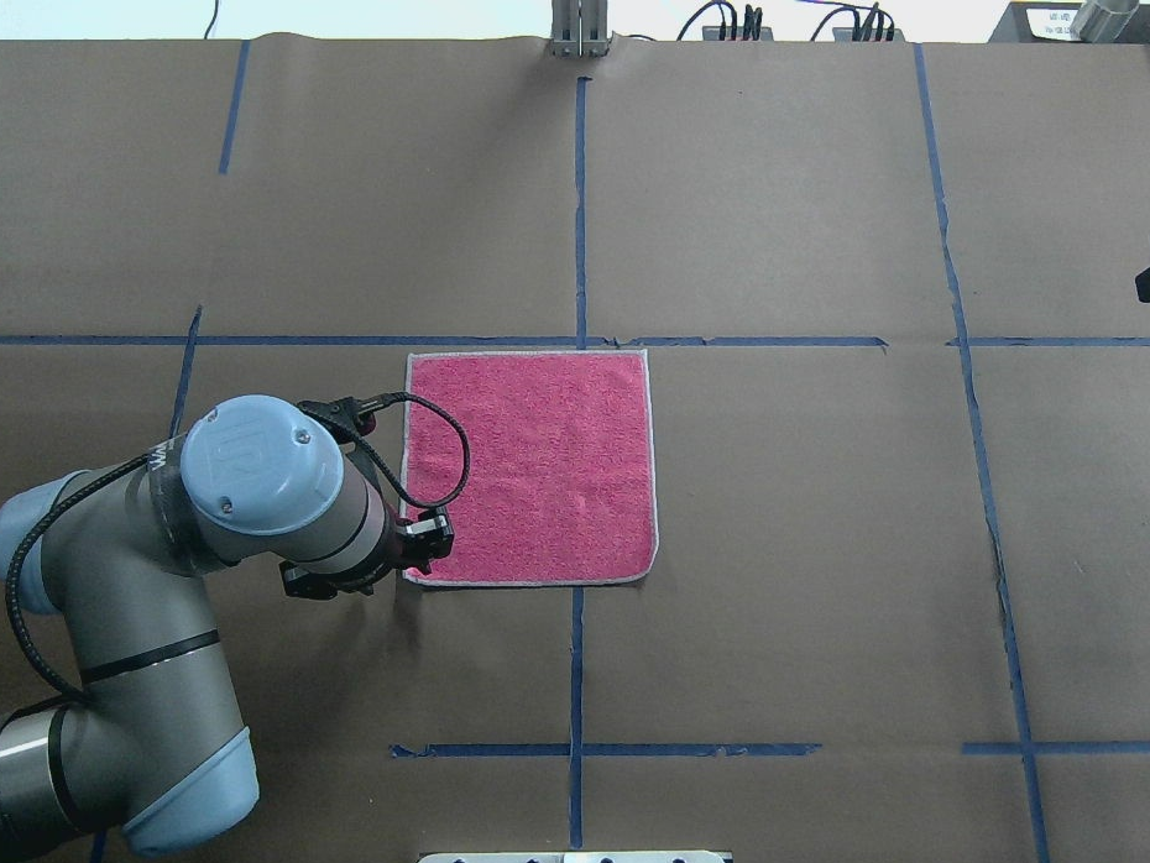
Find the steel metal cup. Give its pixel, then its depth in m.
(1097, 21), 1.077 m
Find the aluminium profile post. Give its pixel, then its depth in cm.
(580, 27), 99.2 cm
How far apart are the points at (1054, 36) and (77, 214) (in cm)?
117.2
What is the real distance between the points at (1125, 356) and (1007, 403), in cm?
14.3
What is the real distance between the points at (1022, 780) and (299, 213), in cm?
90.4
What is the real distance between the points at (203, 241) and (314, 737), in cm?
53.7
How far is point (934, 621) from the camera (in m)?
0.795
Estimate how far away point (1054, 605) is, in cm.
80.4
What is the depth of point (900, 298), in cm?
92.4
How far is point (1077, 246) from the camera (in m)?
0.938
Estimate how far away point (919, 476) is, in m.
0.851
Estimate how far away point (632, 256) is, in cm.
93.7
